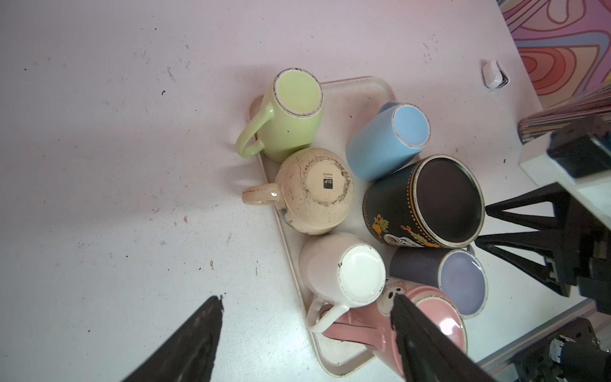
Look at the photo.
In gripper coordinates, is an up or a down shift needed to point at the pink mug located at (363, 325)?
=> down
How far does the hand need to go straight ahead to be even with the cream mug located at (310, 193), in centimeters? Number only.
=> 13.9
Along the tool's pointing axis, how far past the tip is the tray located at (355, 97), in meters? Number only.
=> 0.345
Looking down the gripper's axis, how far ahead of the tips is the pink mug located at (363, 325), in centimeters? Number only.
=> 7.5
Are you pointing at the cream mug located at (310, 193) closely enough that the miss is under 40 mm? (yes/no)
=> yes
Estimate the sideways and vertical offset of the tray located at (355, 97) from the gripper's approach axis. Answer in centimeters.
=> 9.0 right, 5.1 up
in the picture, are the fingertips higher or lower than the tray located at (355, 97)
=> lower
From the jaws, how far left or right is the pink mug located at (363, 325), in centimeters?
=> 6.0 right
